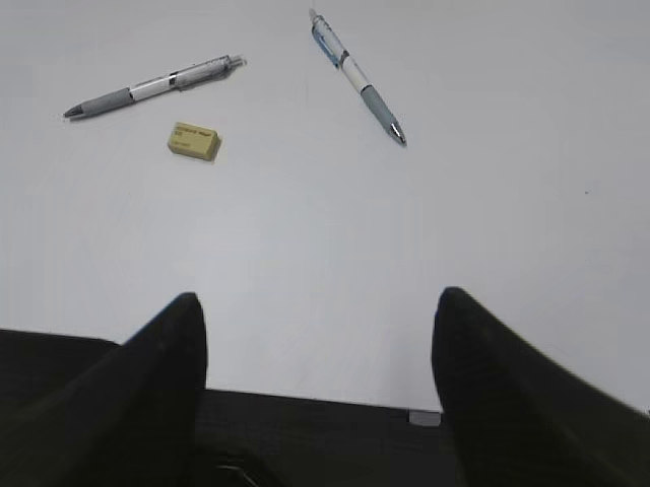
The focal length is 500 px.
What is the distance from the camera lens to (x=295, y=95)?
0.400m

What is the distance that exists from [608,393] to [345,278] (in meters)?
0.179

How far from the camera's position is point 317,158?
379 millimetres

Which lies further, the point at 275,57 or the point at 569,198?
the point at 275,57

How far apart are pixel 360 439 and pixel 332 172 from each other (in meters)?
0.815

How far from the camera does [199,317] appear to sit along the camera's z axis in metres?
0.113

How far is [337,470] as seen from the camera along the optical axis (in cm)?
100.9

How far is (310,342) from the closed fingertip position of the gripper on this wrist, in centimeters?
21.4

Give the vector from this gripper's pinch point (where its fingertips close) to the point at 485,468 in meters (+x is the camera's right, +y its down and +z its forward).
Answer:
(0.030, 0.019, -0.030)

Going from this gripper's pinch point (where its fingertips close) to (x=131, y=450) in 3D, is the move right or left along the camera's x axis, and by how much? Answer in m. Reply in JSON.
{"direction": "left", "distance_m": 0.029}

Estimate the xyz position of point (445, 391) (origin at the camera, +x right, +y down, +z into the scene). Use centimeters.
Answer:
(2.7, 3.7, 11.2)

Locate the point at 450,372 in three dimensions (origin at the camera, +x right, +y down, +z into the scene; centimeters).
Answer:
(2.7, 3.2, 10.9)

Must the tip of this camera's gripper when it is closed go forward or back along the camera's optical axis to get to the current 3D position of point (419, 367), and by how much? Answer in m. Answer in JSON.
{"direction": "forward", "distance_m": 0.200}

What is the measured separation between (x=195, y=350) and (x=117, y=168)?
1.007 ft

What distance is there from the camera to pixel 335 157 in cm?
37.9

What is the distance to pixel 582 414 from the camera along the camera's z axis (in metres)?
0.071

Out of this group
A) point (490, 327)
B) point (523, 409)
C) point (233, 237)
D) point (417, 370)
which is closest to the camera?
point (523, 409)

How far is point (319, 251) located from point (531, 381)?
10.80 inches

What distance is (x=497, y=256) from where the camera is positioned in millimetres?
347

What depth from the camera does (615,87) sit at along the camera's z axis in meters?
0.396

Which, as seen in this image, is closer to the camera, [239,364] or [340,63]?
[239,364]

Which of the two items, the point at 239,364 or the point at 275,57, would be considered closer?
the point at 239,364

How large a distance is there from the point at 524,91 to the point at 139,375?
38.8 centimetres

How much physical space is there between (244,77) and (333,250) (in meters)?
0.166

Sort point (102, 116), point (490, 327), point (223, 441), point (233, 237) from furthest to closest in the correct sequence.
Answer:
point (223, 441) → point (102, 116) → point (233, 237) → point (490, 327)

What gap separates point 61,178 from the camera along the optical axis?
0.378m

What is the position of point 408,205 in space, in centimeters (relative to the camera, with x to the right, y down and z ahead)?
(6.0, -1.4, 36.3)
